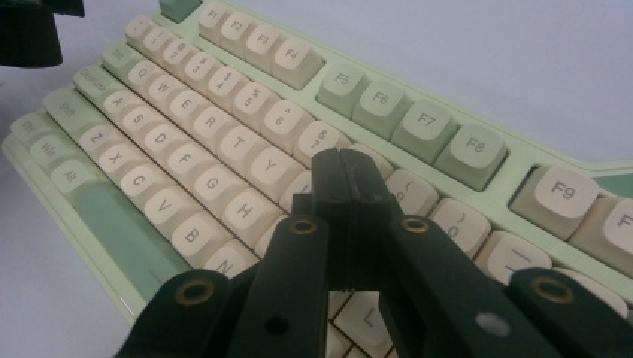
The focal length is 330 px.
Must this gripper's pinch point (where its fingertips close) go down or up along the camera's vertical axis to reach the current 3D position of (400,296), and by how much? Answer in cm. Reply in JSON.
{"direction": "down", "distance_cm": 1.9}

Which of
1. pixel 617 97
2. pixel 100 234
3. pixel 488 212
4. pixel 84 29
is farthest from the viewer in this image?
pixel 84 29

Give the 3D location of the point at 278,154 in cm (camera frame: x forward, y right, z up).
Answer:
(12.7, -1.5, 1.0)

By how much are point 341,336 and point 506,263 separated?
53mm

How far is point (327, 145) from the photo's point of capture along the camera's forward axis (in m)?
0.122

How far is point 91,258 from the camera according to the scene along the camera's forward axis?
12.9cm

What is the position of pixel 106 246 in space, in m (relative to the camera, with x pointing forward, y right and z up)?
(0.126, -0.082, -0.027)

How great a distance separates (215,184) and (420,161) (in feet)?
0.256

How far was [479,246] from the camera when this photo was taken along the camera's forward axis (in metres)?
0.098

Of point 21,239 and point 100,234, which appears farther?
point 21,239

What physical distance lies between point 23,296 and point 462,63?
9.75 inches

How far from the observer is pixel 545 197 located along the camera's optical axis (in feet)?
0.320

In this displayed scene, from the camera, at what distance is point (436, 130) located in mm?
113

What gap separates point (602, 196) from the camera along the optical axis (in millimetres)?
96

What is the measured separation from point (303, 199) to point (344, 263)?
0.021 m

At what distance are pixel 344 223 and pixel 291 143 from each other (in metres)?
0.058

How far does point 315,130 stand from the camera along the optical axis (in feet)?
0.411

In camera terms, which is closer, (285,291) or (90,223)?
(285,291)

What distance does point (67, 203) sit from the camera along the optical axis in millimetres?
142

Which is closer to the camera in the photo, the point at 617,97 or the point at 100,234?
the point at 100,234

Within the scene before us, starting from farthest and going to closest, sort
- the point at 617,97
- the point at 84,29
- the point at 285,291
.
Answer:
1. the point at 84,29
2. the point at 617,97
3. the point at 285,291

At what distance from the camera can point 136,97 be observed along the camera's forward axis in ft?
0.523

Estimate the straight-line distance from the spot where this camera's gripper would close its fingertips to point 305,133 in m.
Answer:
0.030

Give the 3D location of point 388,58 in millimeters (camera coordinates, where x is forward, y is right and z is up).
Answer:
(186, 42, 69)

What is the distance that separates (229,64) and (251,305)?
0.135 m

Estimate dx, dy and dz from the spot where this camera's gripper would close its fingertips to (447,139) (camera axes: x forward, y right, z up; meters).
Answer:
(0.001, 0.037, 0.020)

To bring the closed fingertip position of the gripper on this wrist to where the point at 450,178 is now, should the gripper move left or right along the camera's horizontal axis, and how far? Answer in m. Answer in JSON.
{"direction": "right", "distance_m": 0.038}
